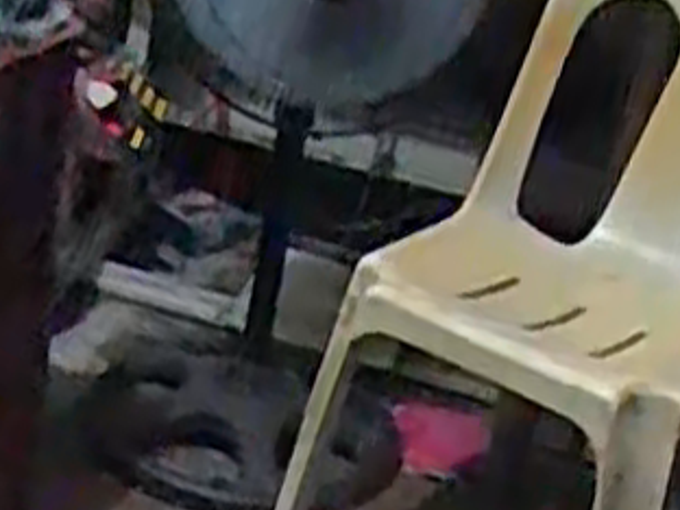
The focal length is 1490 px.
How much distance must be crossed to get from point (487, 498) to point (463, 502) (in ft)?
0.119

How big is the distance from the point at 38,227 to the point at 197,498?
1.964 ft

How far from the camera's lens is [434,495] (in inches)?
76.05

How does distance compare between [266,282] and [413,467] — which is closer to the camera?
[413,467]

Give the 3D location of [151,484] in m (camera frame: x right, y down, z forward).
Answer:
(-0.239, 0.291, 1.881)

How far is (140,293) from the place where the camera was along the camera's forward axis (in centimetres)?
214.2

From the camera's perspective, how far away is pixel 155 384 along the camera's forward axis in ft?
6.432

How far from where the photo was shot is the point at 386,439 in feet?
6.567

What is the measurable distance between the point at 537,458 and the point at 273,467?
0.329 metres

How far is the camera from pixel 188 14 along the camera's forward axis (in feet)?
5.547

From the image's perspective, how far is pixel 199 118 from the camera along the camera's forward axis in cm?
213.6

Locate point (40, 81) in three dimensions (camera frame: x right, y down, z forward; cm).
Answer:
(-27.4, -15.8, 136.2)

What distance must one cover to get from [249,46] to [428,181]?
0.629m

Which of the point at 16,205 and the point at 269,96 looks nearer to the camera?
the point at 16,205

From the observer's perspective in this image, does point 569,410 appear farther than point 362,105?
No

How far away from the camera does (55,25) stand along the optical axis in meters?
1.412

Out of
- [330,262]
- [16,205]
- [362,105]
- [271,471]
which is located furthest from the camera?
[330,262]

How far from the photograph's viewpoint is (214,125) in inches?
87.27

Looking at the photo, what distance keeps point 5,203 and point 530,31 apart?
25.22 inches

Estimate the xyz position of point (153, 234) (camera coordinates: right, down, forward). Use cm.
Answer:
(-27.8, -3.1, 222.2)

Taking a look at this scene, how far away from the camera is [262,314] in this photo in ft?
7.195

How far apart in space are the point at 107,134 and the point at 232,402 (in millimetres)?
430

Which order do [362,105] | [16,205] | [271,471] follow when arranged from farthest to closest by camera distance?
1. [271,471]
2. [362,105]
3. [16,205]
